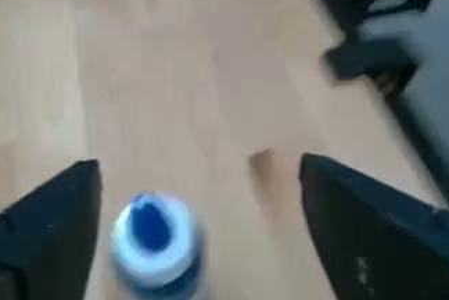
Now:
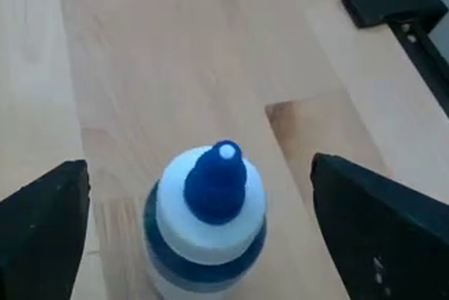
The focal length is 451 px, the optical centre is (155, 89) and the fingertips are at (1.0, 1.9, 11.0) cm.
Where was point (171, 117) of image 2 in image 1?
[166, 167]
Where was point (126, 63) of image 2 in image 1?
[130, 120]
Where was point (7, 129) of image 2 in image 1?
[33, 178]
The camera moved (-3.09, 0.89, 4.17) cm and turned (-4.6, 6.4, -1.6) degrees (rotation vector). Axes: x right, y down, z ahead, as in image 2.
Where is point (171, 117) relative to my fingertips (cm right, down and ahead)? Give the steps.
In image 1: (166, 167)
Lens distortion: small
With the camera's turn undone = (166, 167) rotated by (4.6, -6.4, 1.6) degrees = (114, 130)
Parallax in x = 114 - 171 = -57 px
Pixels from centre = 114 - 155 = -41 px
Depth = (focal length * move right - pixels from centre * move ahead) / parallax = (451 * (-3.09) - (-41) * 4.17) / (-57) = (-1393.59 - (-170.97)) / (-57) = -1222.62 / (-57) = 21.4 cm
Right of the camera = (x - centre x) * depth / focal length = (171 - 155) * 21.4 / 451 = 0.8 cm
Down from the camera = (y - centre y) * depth / focal length = (117 - 89) * 21.4 / 451 = 1.3 cm
From the fingertips = (right, down, depth) - fingertips = (0.8, 1.3, 21.4) - (1.0, 1.9, 11.0) = (-0.2, -0.6, 10.4) cm
Between the fingers? no
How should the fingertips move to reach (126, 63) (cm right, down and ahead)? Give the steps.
In image 1: (130, 120)
Lens distortion: small
With the camera's turn undone = (130, 120) rotated by (4.6, -6.4, 1.6) degrees = (79, 82)
Parallax in x = 79 - 126 = -47 px
Pixels from centre = 79 - 155 = -76 px
Depth = (focal length * move right - pixels from centre * move ahead) / parallax = (451 * (-3.09) - (-76) * 4.17) / (-47) = (-1393.59 - (-316.92)) / (-47) = -1076.67 / (-47) = 22.9 cm
Right of the camera = (x - centre x) * depth / focal length = (126 - 155) * 22.9 / 451 = -1.5 cm
Down from the camera = (y - centre y) * depth / focal length = (63 - 89) * 22.9 / 451 = -1.3 cm
From the fingertips = (right, down, depth) - fingertips = (-1.5, -1.3, 22.9) - (1.0, 1.9, 11.0) = (-2.5, -3.2, 11.9) cm
Between the fingers? no
